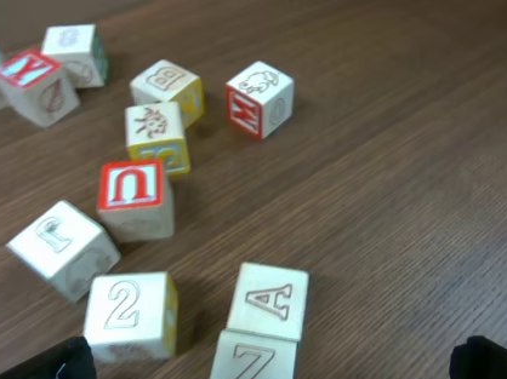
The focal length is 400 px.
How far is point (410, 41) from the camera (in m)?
0.324
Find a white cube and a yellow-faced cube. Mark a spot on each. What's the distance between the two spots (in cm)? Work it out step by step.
White cube: at (64, 246), depth: about 17.1 cm
Yellow-faced cube: at (155, 141), depth: about 21.0 cm
Gap across the image: about 6.0 cm
Depth gap = 21.0 - 17.1 = 3.9 cm
Distance = sqrt(gap across the image^2 + depth gap^2) = sqrt(6.0^2 + 3.9^2) = 7.2 cm
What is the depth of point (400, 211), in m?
0.227
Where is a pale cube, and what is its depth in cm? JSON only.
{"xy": [252, 368], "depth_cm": 14.6}
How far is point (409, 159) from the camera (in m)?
0.250
